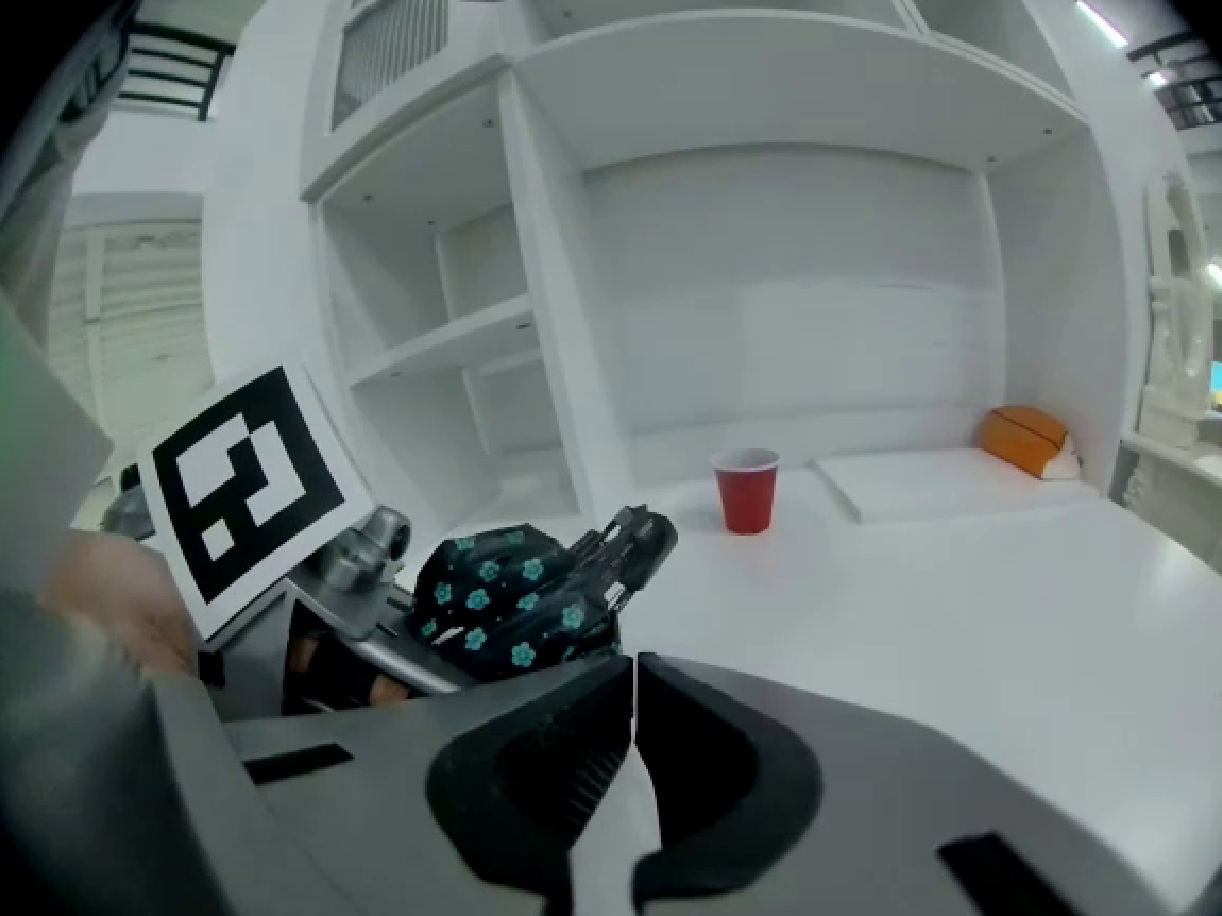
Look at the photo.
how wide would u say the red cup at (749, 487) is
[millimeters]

59mm

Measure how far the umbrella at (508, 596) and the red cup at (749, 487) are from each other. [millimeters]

262mm

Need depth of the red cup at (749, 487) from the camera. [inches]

12.1in

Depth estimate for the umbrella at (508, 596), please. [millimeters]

103mm

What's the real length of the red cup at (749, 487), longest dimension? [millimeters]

98mm

